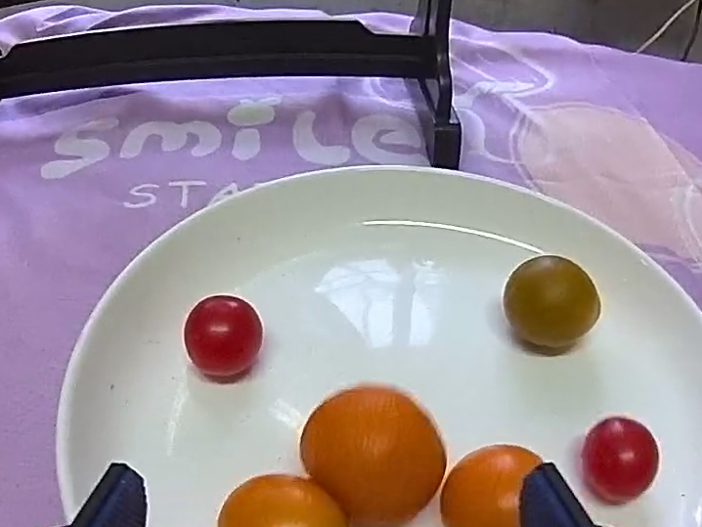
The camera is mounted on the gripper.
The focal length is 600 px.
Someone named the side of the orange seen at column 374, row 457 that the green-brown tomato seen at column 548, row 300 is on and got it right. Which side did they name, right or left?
Right
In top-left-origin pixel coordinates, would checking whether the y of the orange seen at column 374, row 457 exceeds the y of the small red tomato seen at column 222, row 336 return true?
Yes
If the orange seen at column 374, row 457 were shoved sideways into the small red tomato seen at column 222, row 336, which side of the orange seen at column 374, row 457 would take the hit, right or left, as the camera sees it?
Left
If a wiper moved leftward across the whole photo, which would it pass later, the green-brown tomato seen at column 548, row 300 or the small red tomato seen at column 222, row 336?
The small red tomato
